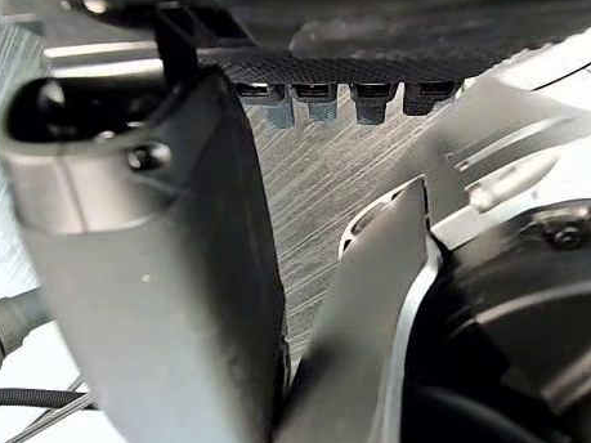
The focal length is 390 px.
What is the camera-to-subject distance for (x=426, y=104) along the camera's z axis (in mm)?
106

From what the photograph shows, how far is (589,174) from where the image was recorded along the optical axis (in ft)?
0.335

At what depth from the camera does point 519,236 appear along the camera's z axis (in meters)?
0.091

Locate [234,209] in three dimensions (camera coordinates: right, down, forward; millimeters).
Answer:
(-10, -2, 65)

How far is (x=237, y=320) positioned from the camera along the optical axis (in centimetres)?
6.6

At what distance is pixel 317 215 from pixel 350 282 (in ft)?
2.366

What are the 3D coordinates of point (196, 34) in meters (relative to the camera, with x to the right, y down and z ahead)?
(-0.016, -0.030, 0.063)

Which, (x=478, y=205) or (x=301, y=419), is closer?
(x=301, y=419)

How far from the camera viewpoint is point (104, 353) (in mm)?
59

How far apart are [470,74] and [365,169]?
647 millimetres

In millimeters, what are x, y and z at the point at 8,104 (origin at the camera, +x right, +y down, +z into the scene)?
(-39, -16, 58)

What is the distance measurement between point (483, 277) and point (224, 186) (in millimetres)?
54

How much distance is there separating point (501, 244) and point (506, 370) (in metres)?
0.035

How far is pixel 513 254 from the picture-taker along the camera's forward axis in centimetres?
8.5

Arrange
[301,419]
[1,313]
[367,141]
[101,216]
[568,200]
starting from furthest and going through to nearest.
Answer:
[367,141], [1,313], [568,200], [301,419], [101,216]

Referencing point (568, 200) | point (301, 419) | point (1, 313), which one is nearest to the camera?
point (301, 419)

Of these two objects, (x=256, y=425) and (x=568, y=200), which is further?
(x=568, y=200)

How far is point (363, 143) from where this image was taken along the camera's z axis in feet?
2.293

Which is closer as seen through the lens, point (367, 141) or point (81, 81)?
point (81, 81)

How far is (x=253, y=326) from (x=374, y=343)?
2.2 cm

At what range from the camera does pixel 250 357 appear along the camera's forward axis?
6.9 centimetres

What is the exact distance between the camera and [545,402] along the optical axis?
61 millimetres

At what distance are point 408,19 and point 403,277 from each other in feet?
0.159
